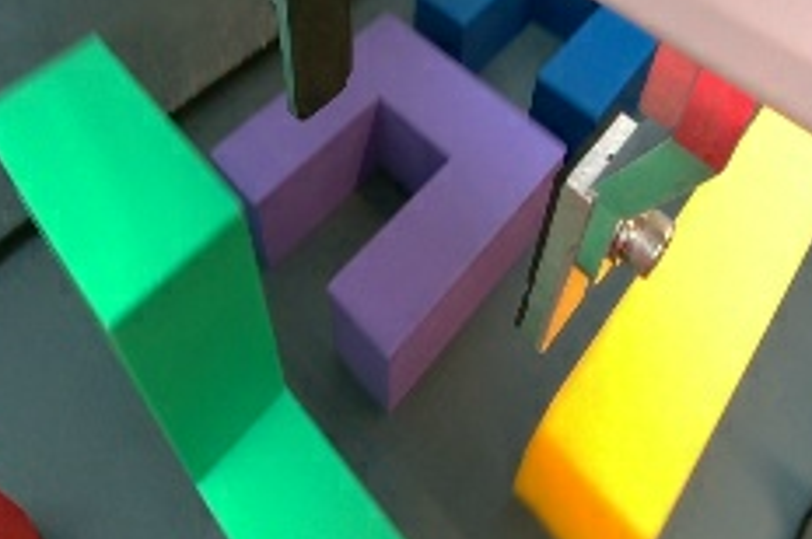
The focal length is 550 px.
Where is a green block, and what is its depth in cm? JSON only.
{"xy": [152, 236], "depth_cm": 10.4}
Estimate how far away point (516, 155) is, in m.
0.21
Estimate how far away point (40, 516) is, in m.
0.18
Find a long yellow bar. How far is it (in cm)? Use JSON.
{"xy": [607, 470], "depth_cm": 14.8}
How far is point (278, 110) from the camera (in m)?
0.23
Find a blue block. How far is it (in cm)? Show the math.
Location: (603, 68)
Edges: (560, 49), (628, 109)
Span in pixels = sqrt((628 - 560)**2 + (109 - 49)**2) = 91 px
Real span ~ 3.7 cm
Distance = focal length * real span / span in pixels = 550 * 3.7 / 91 = 22.4 cm
